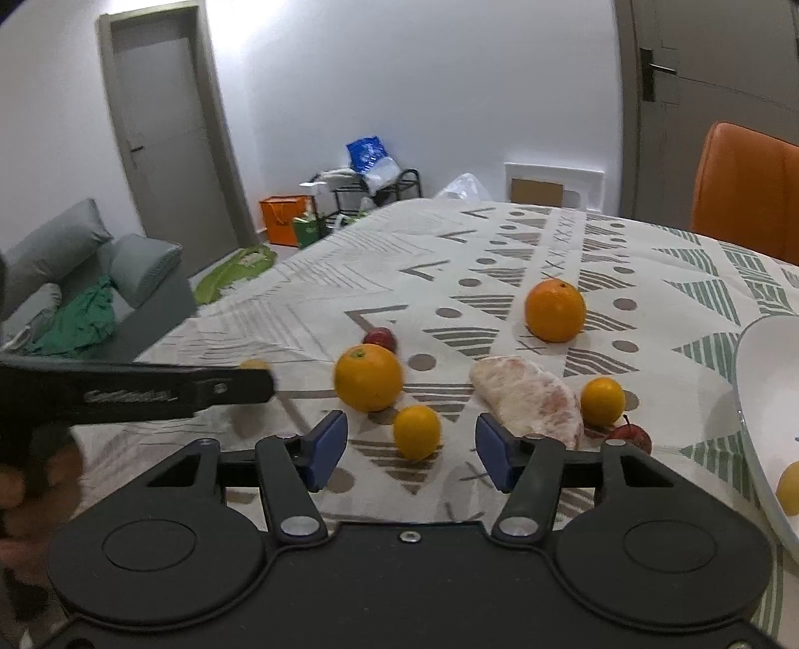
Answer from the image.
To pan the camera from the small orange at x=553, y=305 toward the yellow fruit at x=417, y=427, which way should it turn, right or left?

left

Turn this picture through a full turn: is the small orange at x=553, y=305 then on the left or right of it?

right

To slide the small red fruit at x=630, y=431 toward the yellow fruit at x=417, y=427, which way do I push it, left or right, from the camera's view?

left

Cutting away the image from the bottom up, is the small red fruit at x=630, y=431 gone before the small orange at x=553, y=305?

yes

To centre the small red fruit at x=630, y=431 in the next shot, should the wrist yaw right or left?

right

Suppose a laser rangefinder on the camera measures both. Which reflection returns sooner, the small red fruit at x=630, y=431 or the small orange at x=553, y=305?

the small red fruit

